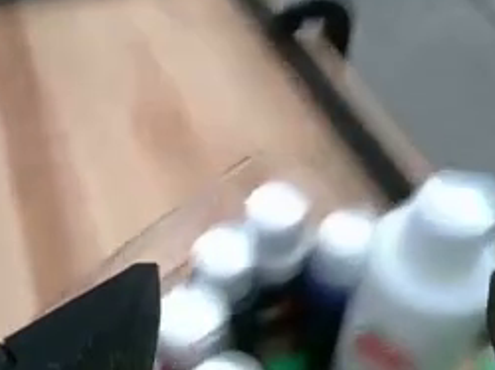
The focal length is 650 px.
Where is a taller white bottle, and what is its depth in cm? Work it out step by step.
Pixel: (418, 301)
Opposite edges: (355, 295), (475, 337)
Size in pixels = sqrt((475 - 355)^2 + (337 - 295)^2) = 127 px
Physical size ≈ 4.5 cm
Distance from the camera = focal length * physical size / size in pixels = 650 * 4.5 / 127 = 23.0 cm
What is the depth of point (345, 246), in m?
0.284
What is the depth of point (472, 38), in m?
2.140
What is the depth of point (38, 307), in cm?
37.0
